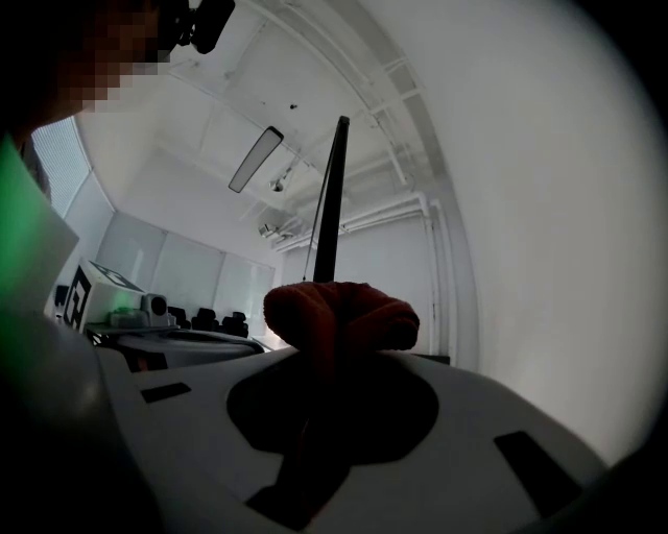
which one closer to camera, point 245,154 or point 470,240? Tell me briefly.
Answer: Point 470,240, by the look of it.
Along the viewing direction, how far away is point 195,284? I need it in feet. Answer in a sentence.
Answer: Its depth is about 7.6 feet.
What's the distance to point 285,240 from the camera position? I need it in feet. Tell me briefly.
Answer: Depth: 11.4 feet.
